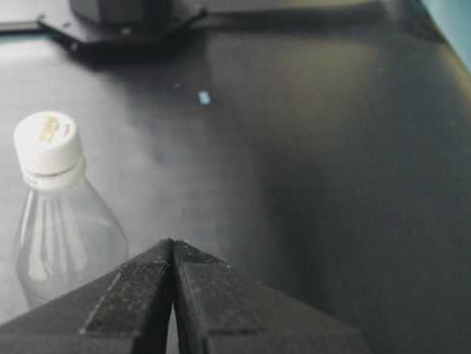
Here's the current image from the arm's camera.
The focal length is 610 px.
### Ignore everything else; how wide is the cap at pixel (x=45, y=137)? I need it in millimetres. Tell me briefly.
Around 35 mm across.

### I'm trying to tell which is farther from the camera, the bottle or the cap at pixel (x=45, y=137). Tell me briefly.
The bottle is the farther one.

